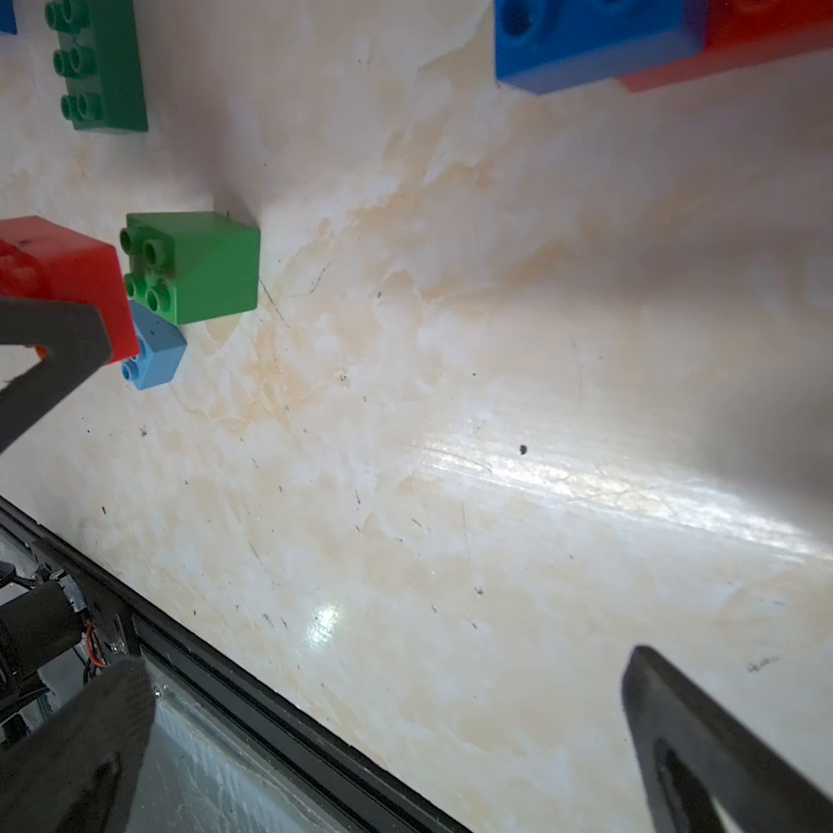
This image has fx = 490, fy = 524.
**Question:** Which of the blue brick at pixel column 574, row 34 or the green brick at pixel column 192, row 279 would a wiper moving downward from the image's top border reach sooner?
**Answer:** the blue brick

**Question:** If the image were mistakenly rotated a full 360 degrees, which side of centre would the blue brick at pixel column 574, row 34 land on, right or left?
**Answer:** right

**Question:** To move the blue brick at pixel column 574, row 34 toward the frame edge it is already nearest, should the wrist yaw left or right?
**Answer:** left

